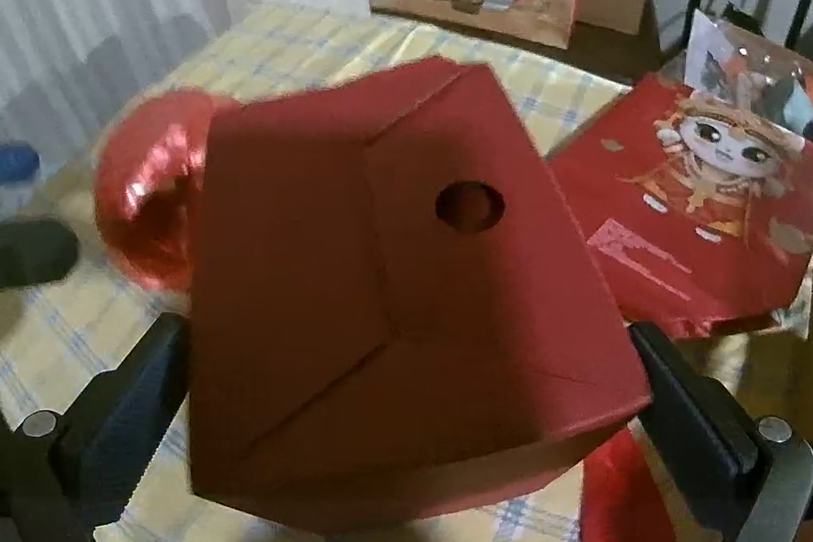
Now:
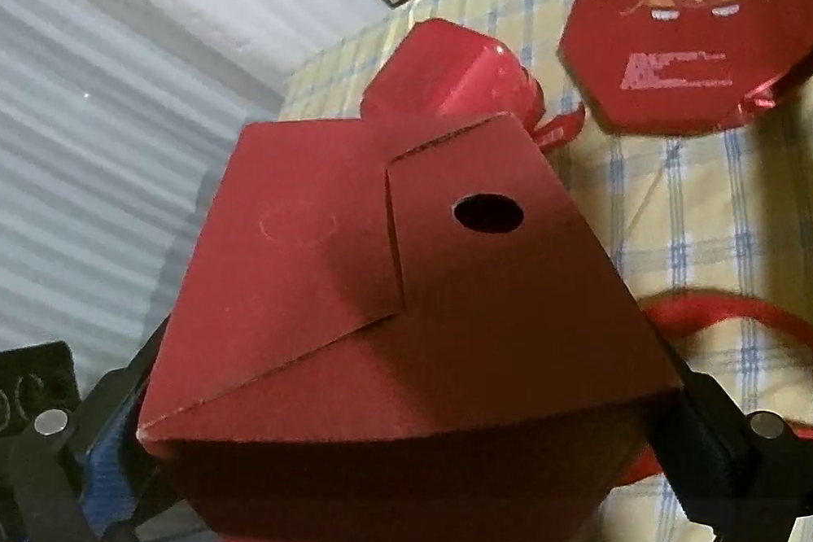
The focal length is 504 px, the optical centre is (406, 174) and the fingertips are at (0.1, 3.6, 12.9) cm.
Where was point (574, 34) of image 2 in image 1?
[563, 163]
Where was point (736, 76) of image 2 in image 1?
[692, 296]
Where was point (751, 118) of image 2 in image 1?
[684, 336]
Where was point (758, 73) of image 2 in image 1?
[711, 305]
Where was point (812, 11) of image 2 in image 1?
[778, 283]
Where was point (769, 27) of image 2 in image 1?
[737, 273]
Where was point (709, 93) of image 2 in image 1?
[663, 295]
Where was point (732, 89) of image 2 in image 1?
[684, 303]
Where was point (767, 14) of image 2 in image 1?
[740, 261]
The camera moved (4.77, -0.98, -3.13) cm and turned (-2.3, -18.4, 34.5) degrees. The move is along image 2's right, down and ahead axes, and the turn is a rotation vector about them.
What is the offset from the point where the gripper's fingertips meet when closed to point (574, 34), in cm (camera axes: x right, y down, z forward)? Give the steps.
In image 1: (563, 163)
Lens distortion: small
With the camera's turn undone = (563, 163) rotated by (2.3, 18.4, -34.5) degrees = (709, -14)
Shift in x = 709 − 574 = 135 px
Pixels from centre = 709 − 406 = 303 px
Depth = (focal length × move right − pixels from centre × move ahead) / shift = (504 × 4.77 − 303 × (-3.13)) / 135 = (2404.08 − (-948.39)) / 135 = 3352.47 / 135 = 24.8 cm
Right of the camera ≈ 8.8 cm
Down from the camera ≈ -7.4 cm
Offset = (right, down, depth) − fingertips = (8.8, -7.4, 24.8) − (0.1, 3.6, 12.9) = (8.7, -11.0, 11.9) cm
Is that point where the fingertips would close? no
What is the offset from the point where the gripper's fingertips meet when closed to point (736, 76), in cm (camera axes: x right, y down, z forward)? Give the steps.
In image 1: (692, 296)
Lens distortion: noticeable, but triangulation still works here
With the camera's turn undone = (692, 296) rotated by (2.3, 18.4, -34.5) degrees = (977, 13)
Shift in x = 977 − 736 = 241 px
Pixels from centre = 977 − 406 = 571 px
Depth = (focal length × move right − pixels from centre × move ahead) / shift = (504 × 4.77 − 571 × (-3.13)) / 241 = (2404.08 − (-1787.23)) / 241 = 4191.31 / 241 = 17.4 cm
Right of the camera ≈ 13.7 cm
Down from the camera ≈ -4.1 cm
Offset = (right, down, depth) − fingertips = (13.7, -4.1, 17.4) − (0.1, 3.6, 12.9) = (13.6, -7.7, 4.5) cm
Is that point where the fingertips would close? no
